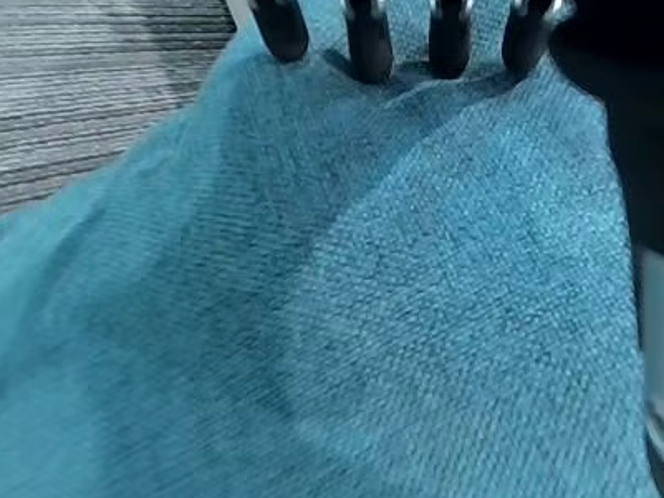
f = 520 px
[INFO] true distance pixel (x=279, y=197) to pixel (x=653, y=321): 11.1 cm.
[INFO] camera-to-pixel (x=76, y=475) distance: 14.7 cm.
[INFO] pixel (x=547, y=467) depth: 11.8 cm.
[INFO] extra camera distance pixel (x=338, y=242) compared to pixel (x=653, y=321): 8.5 cm.
